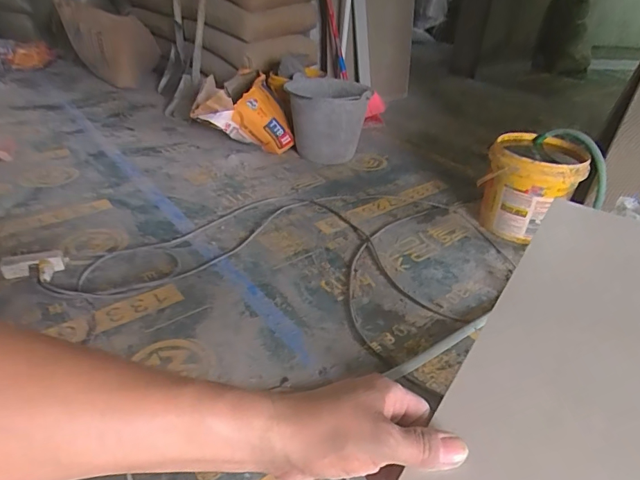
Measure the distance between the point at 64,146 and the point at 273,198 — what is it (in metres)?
0.841

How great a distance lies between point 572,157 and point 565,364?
108.7 cm

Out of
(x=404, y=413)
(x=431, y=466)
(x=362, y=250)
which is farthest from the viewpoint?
(x=362, y=250)

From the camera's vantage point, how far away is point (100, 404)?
232 millimetres

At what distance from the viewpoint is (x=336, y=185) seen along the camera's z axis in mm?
1422

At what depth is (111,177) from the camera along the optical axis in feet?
4.530

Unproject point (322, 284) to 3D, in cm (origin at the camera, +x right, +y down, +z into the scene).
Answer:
(0.6, 10.3, 99.5)

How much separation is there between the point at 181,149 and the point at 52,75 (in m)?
1.269

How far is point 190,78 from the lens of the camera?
191.7 cm

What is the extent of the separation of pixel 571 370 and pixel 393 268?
2.339ft

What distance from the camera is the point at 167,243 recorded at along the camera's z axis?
3.549 ft

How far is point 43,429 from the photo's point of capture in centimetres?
21.7

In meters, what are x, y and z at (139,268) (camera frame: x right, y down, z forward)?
(-0.427, 0.068, 1.002)

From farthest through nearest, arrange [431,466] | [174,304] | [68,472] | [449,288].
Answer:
[449,288], [174,304], [431,466], [68,472]

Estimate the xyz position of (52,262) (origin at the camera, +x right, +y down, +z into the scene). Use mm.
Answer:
(-594, 50, 940)

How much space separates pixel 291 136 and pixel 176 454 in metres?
1.468

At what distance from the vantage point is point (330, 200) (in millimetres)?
1339

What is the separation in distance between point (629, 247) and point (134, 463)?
54.2 centimetres

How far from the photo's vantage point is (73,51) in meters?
2.226

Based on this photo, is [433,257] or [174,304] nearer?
[174,304]

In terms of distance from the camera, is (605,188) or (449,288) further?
(605,188)

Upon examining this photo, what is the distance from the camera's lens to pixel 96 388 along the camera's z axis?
0.234m

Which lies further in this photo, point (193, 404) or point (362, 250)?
point (362, 250)
